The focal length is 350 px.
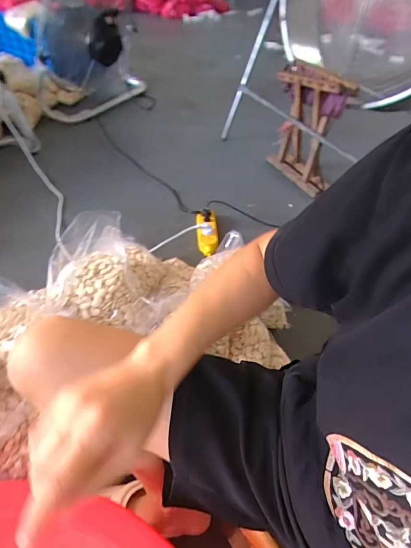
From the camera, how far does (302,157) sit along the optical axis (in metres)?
1.381

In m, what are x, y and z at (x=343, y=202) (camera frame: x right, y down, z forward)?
(0.101, -0.052, 0.259)

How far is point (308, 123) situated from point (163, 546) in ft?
4.192

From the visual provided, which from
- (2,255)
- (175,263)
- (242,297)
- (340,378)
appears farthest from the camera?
(2,255)

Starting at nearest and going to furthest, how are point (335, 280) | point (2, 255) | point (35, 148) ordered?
point (335, 280) → point (2, 255) → point (35, 148)

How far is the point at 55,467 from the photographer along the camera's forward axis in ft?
0.756

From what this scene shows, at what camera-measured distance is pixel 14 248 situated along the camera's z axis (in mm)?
1113

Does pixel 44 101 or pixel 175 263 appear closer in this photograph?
pixel 175 263

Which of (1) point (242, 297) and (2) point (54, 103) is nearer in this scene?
(1) point (242, 297)

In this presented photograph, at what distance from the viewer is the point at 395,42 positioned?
41.91 inches

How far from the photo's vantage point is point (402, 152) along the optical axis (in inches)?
7.74

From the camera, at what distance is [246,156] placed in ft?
5.346

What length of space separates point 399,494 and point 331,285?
0.479 feet

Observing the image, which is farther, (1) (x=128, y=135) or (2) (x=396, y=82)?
(1) (x=128, y=135)

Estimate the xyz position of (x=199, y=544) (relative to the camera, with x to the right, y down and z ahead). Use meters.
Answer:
(-0.011, 0.439, 0.576)

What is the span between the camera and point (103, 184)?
132.9 cm

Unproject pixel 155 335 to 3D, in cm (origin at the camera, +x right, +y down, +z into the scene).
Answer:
(-4.7, 5.8, 33.5)

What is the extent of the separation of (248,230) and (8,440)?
2.679 feet

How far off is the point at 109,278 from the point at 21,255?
1.821 feet

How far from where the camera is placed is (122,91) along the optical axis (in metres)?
1.729

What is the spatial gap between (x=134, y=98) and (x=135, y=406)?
1.692 metres

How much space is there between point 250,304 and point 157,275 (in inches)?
18.09

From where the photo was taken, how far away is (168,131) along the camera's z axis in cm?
142.0
